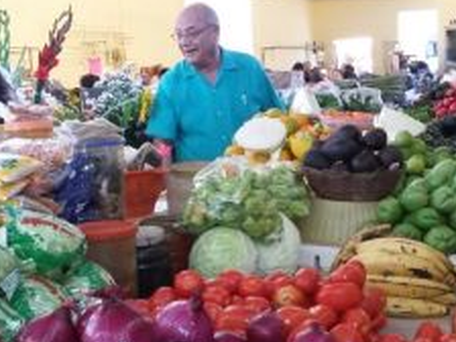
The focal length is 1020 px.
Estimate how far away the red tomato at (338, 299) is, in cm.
268.0
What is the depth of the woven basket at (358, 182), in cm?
373.8
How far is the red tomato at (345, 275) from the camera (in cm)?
283.8
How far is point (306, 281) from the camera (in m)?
2.787
